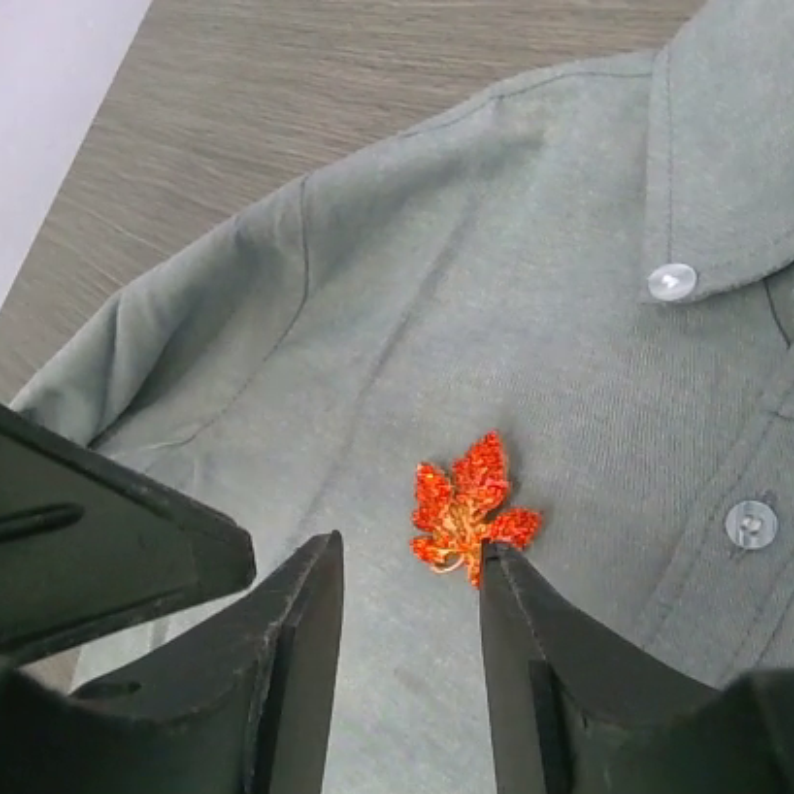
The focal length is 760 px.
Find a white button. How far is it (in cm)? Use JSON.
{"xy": [670, 282], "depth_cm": 19.2}
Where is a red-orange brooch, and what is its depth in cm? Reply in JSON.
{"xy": [453, 509], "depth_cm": 22.7}
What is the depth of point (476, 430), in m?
0.232
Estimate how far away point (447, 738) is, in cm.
21.5
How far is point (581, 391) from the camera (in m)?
0.215
